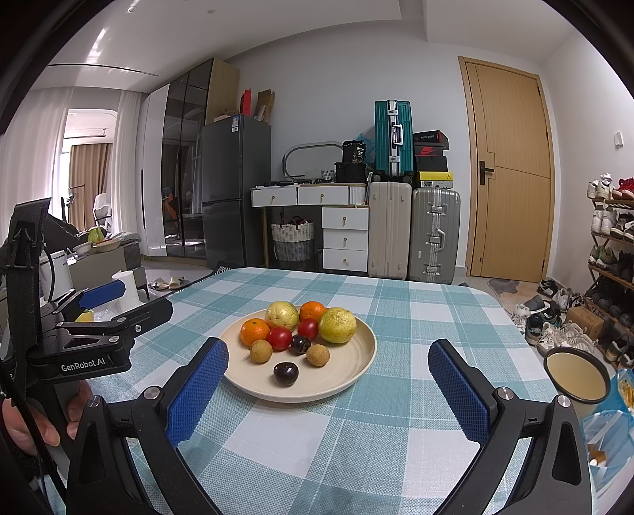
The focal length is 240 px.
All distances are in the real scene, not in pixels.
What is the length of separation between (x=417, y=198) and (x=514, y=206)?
1.195m

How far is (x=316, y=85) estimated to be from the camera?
1934 millimetres

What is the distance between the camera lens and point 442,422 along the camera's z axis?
0.188 m

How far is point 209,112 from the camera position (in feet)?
6.270

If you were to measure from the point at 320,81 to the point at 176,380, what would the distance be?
2.721 meters

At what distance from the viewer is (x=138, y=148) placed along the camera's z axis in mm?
2270

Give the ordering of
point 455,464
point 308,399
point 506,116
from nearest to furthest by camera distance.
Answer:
point 455,464 → point 308,399 → point 506,116

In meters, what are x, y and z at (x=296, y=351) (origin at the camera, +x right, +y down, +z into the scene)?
(-0.041, 0.099, 0.301)

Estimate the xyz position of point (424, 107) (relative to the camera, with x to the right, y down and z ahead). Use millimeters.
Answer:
(896, -1555, 1758)

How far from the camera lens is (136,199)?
2505mm

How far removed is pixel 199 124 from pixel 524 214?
3536 millimetres

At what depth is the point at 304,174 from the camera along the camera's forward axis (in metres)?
2.203

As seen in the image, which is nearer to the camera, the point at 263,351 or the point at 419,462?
the point at 419,462

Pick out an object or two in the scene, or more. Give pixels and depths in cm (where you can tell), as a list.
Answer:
- cream mug (577, 376)
- checked tablecloth (396, 317): 40.6 cm

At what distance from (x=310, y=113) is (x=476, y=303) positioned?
7.729 feet

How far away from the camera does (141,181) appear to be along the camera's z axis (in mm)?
2397

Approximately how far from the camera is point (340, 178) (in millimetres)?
1808

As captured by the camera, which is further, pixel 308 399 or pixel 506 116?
pixel 506 116
